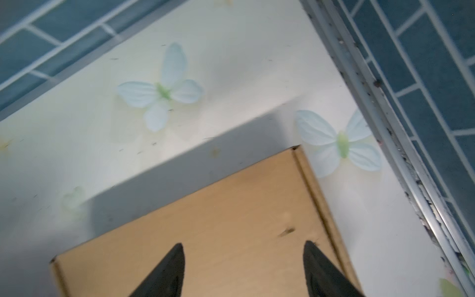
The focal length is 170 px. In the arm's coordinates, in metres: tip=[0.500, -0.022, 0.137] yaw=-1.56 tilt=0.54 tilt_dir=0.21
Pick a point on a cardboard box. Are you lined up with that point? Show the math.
Cardboard box: pixel (243, 225)
Spot straight below the gripper: (248, 214)
Offset right in the picture ≈ -0.005 m
Offset up in the picture ≈ -0.010 m
Picture right, in the arm's axes = (cos(yaw), sin(yaw)) = (cos(-1.56), sin(-1.56)) = (0.011, -1.000)
Picture up, in the arm's axes = (-sin(yaw), cos(yaw)) = (1.000, 0.011)
Move = offset right * picture right + offset up * picture up = -0.005 * (0.011, -1.000) + (-0.010) * (1.000, 0.011) = (-0.010, 0.005) m
New position = tip + move = (0.500, -0.022) + (-0.010, 0.005) = (0.490, -0.017) m
Length of the move = sqrt((-0.010)^2 + 0.005^2) = 0.011 m
Lined up (within 0.02 m)? 0.011 < 0.02, so yes
